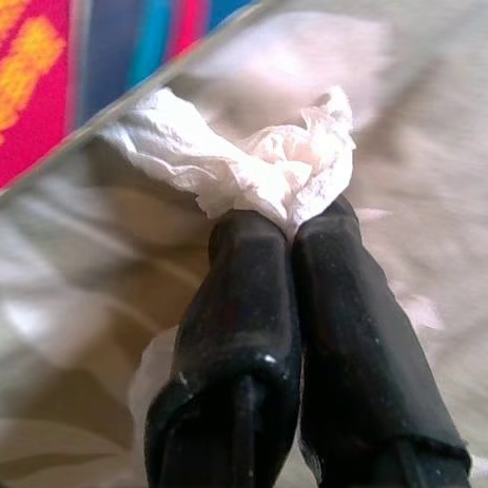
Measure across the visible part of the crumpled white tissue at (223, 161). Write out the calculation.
Actual span: about 4.9 cm
Edges: (132, 163), (352, 160)
Apparent span = sqrt((352 - 132)^2 + (163 - 160)^2) = 220 px
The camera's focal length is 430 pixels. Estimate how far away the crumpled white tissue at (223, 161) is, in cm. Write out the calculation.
Distance from the camera = focal length * actual span / apparent span = 430 * 4.9 / 220 = 9.6 cm
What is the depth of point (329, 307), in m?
0.062
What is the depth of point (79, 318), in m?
0.099
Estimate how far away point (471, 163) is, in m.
0.097
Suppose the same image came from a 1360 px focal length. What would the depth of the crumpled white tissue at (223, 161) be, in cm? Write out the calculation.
Distance from the camera = focal length * actual span / apparent span = 1360 * 4.9 / 220 = 30.3 cm
